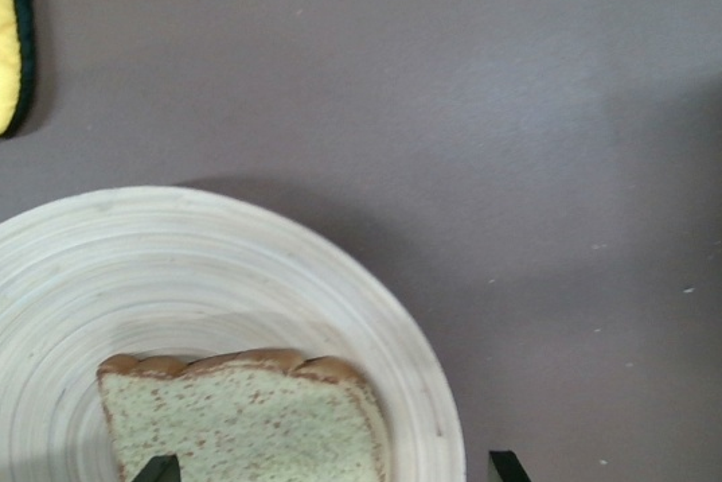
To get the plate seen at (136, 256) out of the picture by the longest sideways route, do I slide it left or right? right
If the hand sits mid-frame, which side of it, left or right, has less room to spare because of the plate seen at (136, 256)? left
